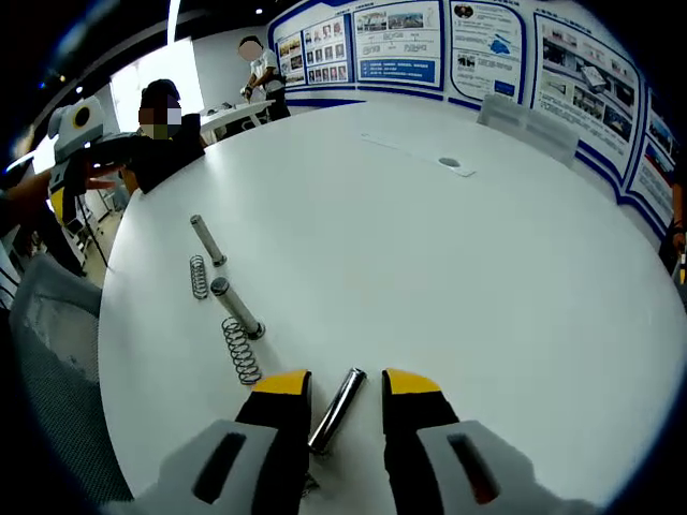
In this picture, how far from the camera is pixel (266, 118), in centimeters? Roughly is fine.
199
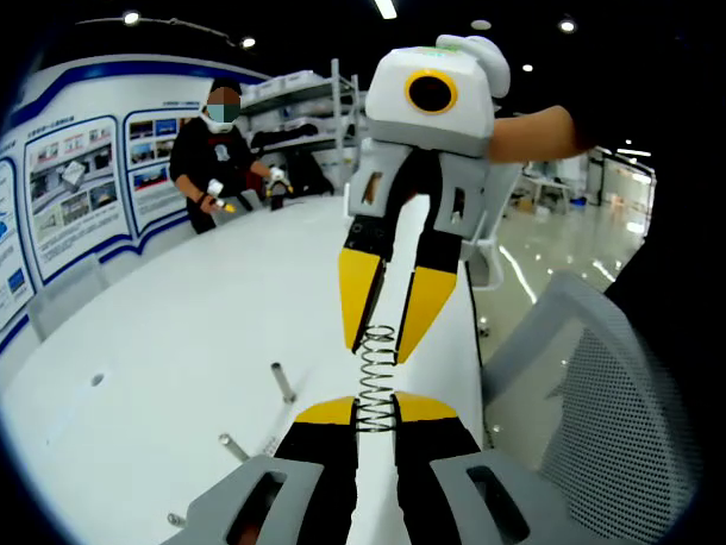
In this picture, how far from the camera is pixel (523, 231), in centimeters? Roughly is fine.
299
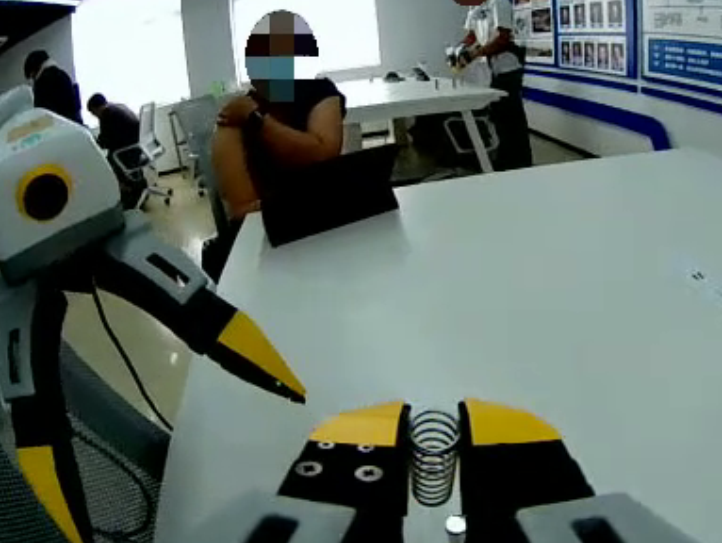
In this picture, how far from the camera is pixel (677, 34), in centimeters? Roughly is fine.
154
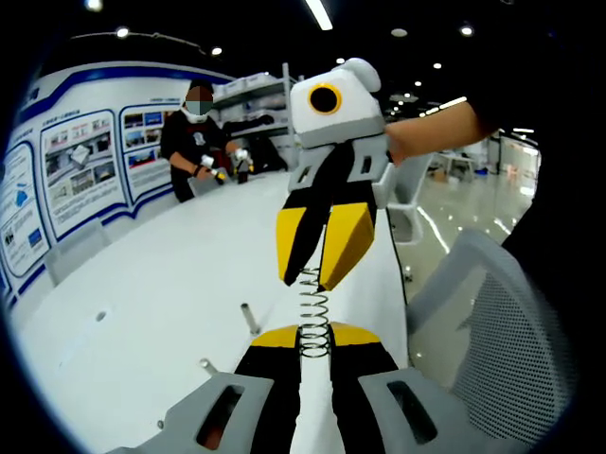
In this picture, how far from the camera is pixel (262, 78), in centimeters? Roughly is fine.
192
